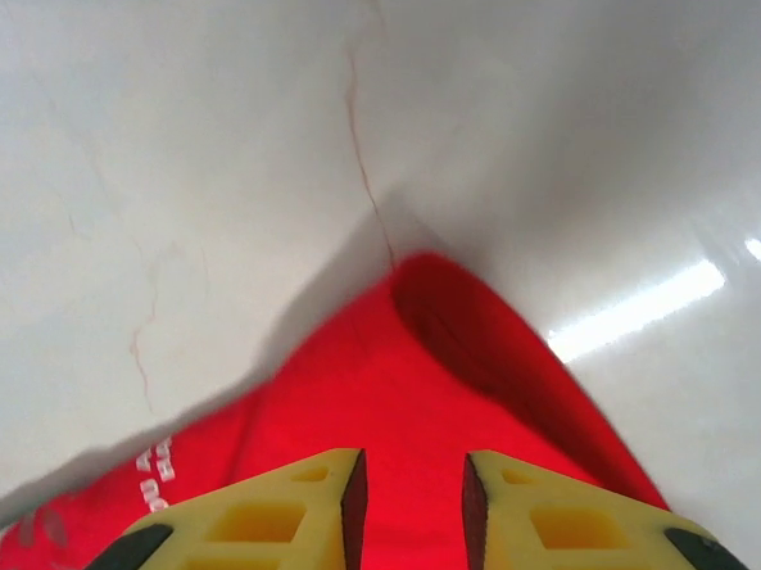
How far forward along the tool axis does the thin brown crack-like stain at pixel (352, 53) sit relative to the gripper's fingertips?

Roughly 4.3cm.

How far to go forward till I'm level with the red cloth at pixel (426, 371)?

Roughly 4.0cm.

Measure the sideways offset of the red cloth from the jaws.

Right by 0.3cm.

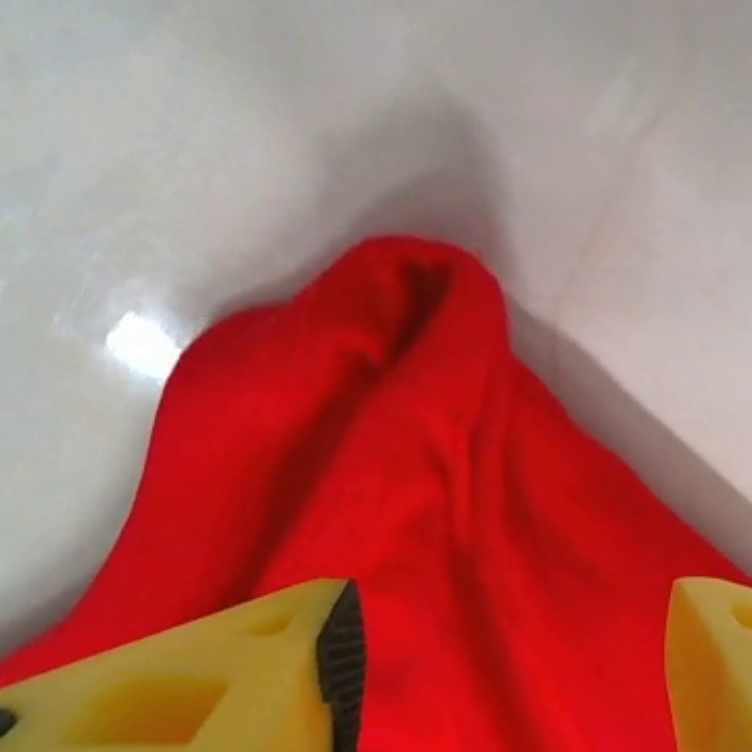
How far forward along the tool axis does the red cloth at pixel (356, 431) sit relative to the gripper's fingertips?

Roughly 4.3cm.

Measure the sideways offset of the red cloth from the jaws.

Left by 2.5cm.

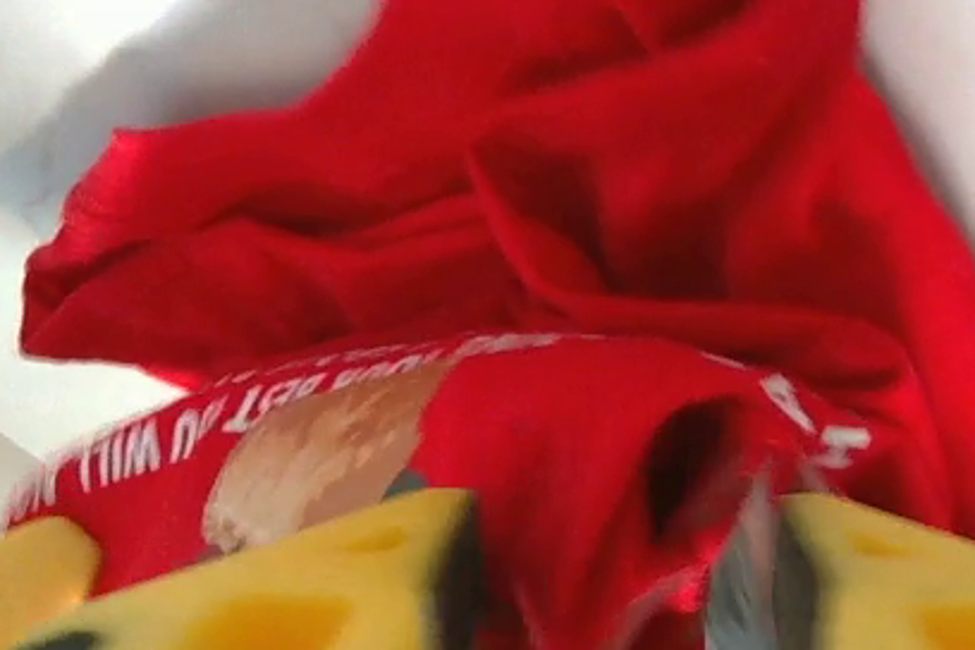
How far forward along the tool axis does the red cloth at pixel (605, 118) sit relative to the gripper's fingertips?

Roughly 4.5cm.

Measure the sideways offset of the red cloth at pixel (605, 118) from the jaws.

Left by 0.3cm.

